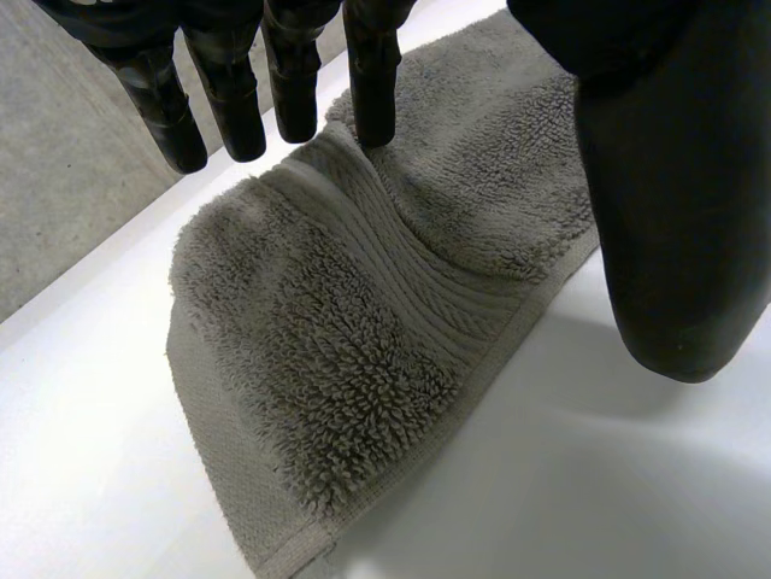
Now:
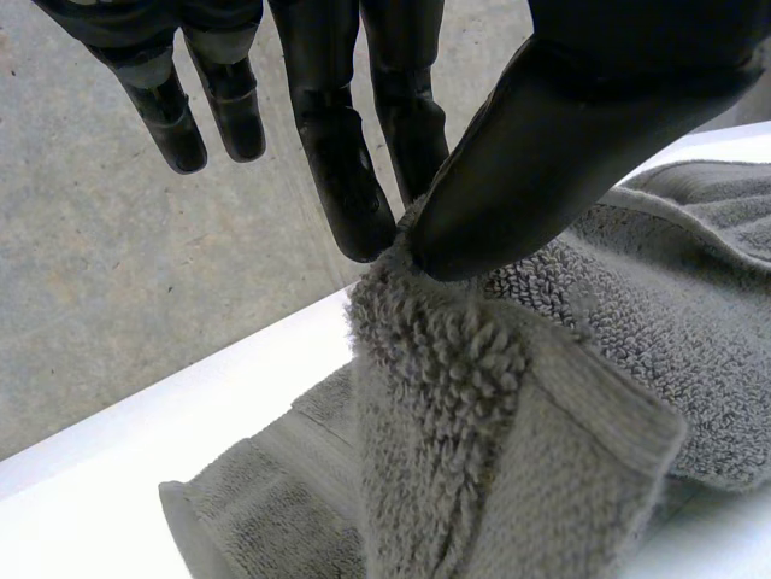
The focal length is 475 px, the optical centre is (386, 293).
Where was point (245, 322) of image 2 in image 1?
[69, 247]
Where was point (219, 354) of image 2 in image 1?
[49, 287]
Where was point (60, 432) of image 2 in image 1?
out of view
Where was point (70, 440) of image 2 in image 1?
out of view
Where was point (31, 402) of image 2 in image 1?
out of view
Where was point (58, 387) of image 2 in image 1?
out of view
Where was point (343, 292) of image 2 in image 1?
[174, 188]
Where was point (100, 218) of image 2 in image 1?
out of view
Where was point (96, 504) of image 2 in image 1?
out of view
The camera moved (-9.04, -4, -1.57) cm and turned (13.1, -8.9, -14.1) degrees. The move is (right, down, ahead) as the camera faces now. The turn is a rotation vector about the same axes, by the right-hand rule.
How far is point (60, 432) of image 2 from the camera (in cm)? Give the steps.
Match in image 1: out of view, so can't triangulate
Depth by eye: about 55.2 cm
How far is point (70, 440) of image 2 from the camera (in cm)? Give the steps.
Match in image 1: out of view, so can't triangulate
Depth by eye: about 50.8 cm
